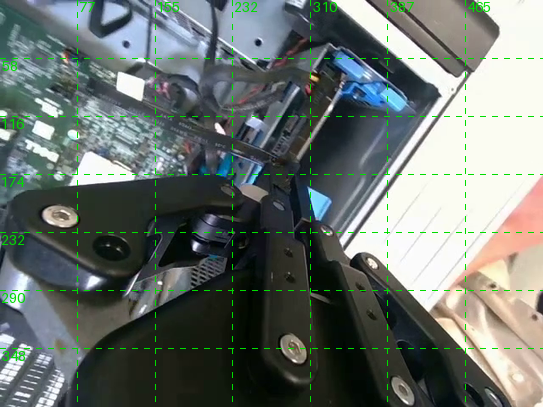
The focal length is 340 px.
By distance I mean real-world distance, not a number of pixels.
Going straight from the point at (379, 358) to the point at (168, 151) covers 27.9 centimeters.
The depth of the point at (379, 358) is 7.0 centimeters.
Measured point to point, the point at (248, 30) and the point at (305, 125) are 8.0 centimeters apart.
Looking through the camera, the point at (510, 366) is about 57.8 centimeters away.
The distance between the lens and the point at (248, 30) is 21.8 centimeters.
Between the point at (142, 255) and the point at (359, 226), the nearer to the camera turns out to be the point at (142, 255).
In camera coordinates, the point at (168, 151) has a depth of 31.0 centimeters.
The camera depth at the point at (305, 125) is 19.4 centimeters.
